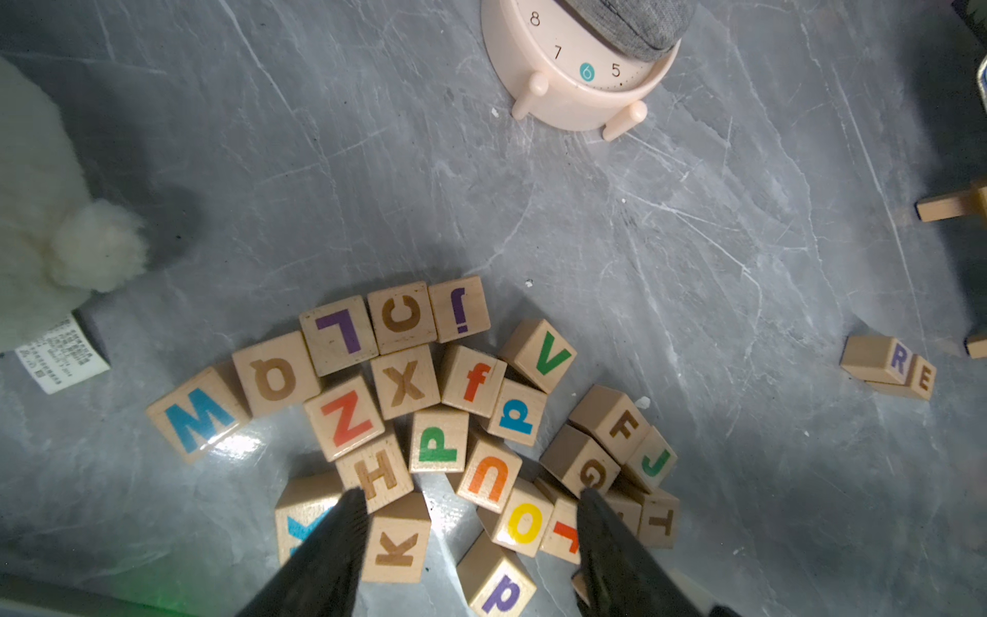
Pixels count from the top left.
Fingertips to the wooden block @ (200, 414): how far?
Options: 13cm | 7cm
13cm
